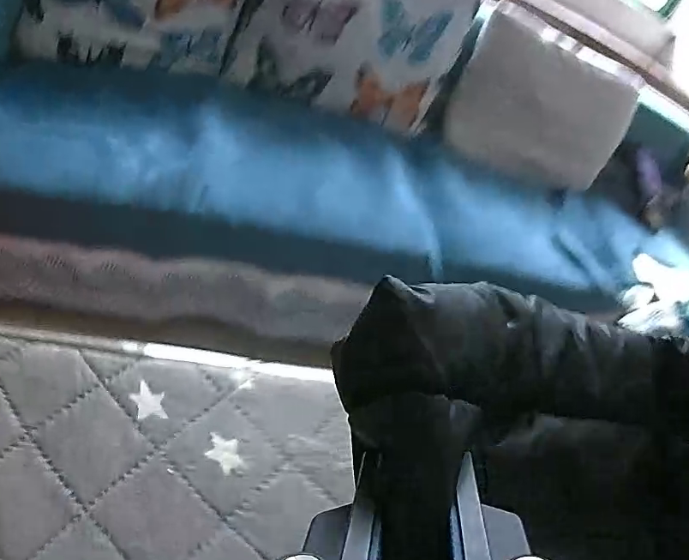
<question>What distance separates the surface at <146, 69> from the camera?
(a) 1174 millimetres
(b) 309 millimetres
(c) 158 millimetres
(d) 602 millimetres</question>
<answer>a</answer>
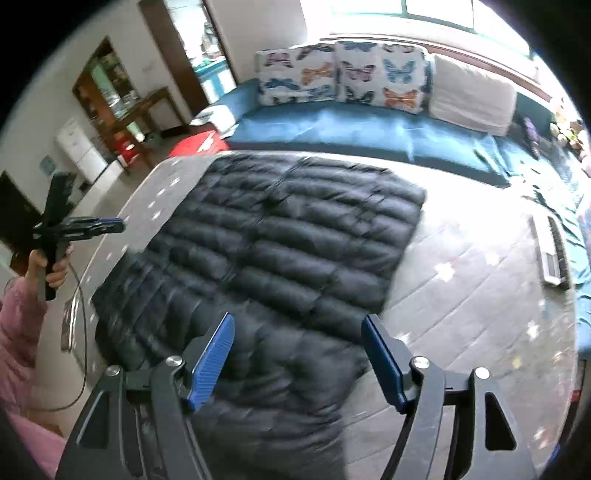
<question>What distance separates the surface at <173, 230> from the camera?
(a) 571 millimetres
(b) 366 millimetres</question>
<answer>b</answer>
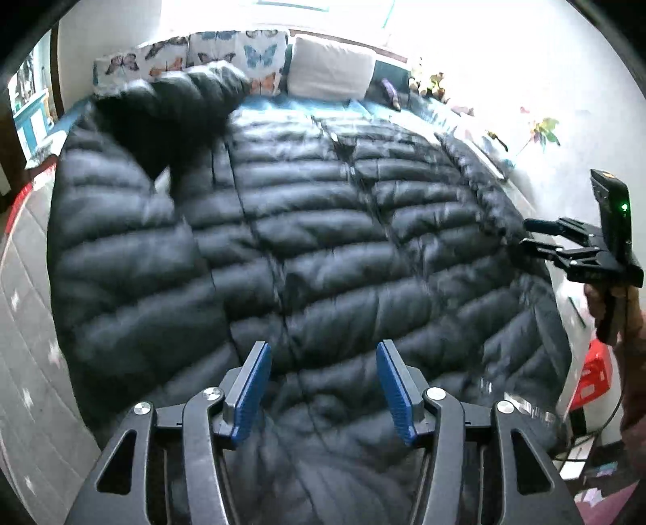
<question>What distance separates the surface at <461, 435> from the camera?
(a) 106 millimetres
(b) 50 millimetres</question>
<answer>b</answer>
